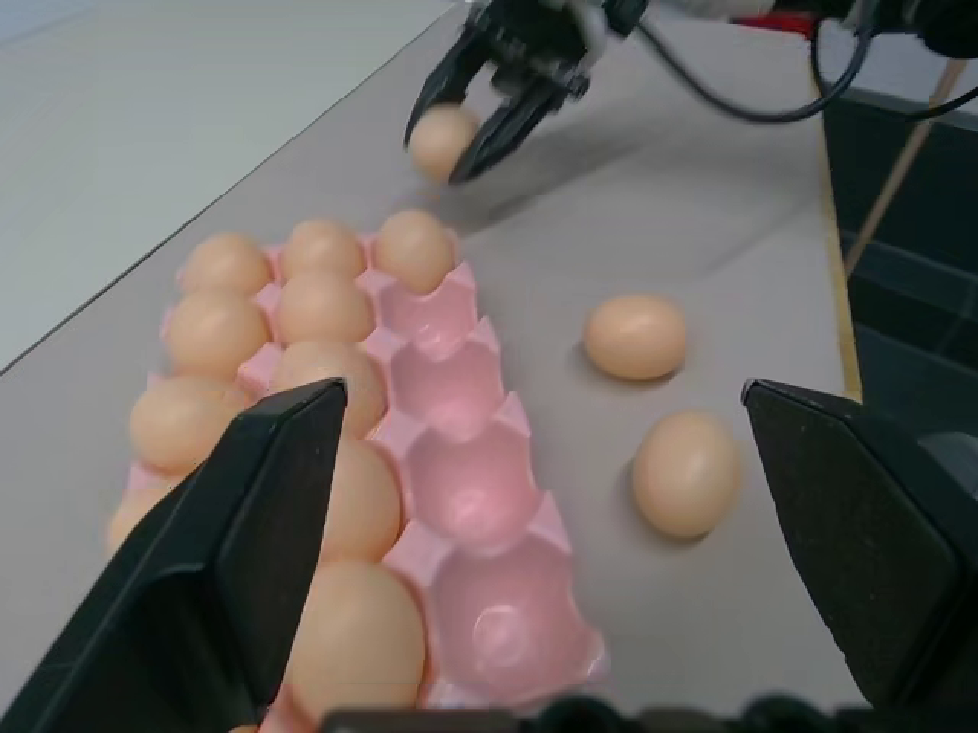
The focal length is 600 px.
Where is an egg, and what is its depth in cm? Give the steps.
Position in the image: (688, 458)
Opposite edges: (686, 413), (686, 538)
Apparent size = 538 - 413 = 125 px
True size ~ 4.4 cm
Distance from the camera = focal length * true size / apparent size = 600 * 4.4 / 125 = 21.1 cm
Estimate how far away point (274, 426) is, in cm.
7.5
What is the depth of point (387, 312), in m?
0.266
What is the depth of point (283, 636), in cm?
7.4
